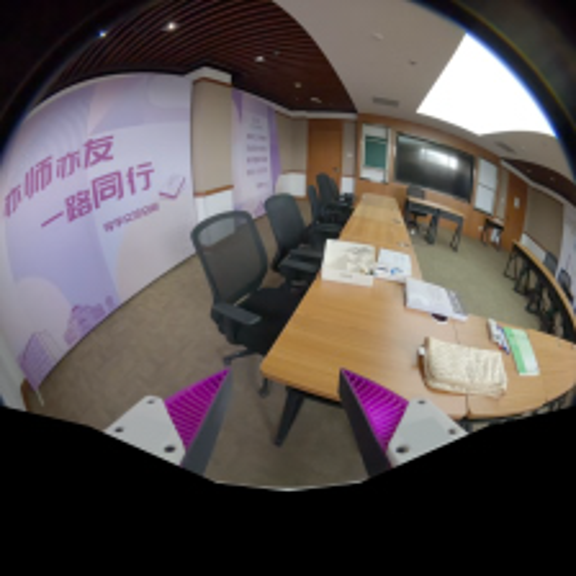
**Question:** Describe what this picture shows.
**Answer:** A fisheye view of a meeting room shows two gripper fingers in front of a long table with papers and a cream-coloured pouch on it, black office chairs, and purple banners along the left wall.

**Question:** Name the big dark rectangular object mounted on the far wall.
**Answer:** A display screen

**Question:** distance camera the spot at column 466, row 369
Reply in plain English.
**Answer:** 46.9 cm or so.

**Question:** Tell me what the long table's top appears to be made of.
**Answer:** It appears to be made of light brown wood.

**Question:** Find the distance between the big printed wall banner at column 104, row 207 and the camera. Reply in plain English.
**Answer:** About 140.4 cm.

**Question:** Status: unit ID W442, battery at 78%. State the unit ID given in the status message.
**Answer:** The unit ID is W442.

